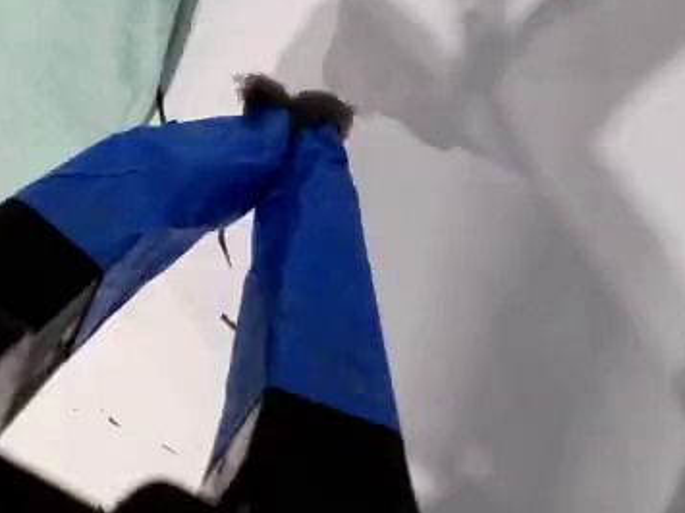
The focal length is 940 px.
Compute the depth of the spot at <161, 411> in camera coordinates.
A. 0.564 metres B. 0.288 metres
B.
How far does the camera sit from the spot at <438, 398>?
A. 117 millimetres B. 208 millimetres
B.
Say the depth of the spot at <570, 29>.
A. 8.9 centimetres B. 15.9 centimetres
B.
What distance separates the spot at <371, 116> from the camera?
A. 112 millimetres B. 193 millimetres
B.
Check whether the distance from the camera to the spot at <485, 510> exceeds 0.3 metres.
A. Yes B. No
B.
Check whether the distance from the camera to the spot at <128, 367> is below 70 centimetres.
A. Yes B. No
A.
